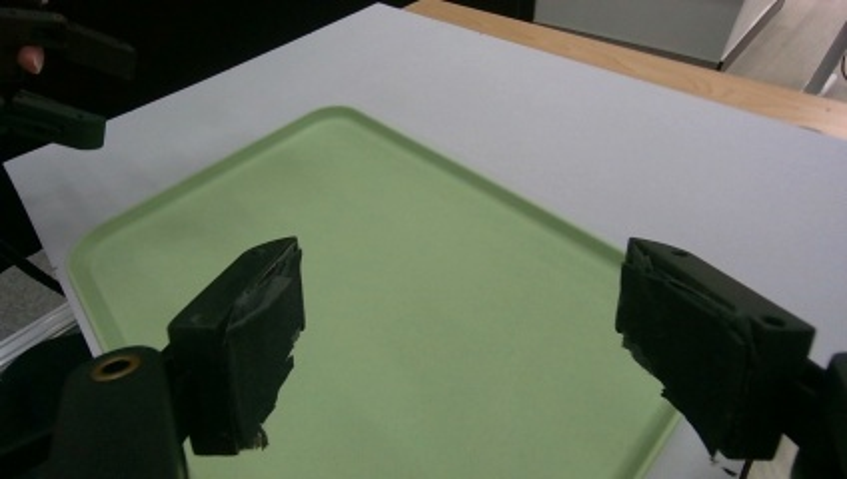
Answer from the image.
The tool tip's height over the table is 145 millimeters.
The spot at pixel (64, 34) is 135 millimeters above the table.
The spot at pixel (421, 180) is 0 millimeters above the table.
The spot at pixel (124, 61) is 112 millimeters above the table.
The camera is 233 millimeters above the table.
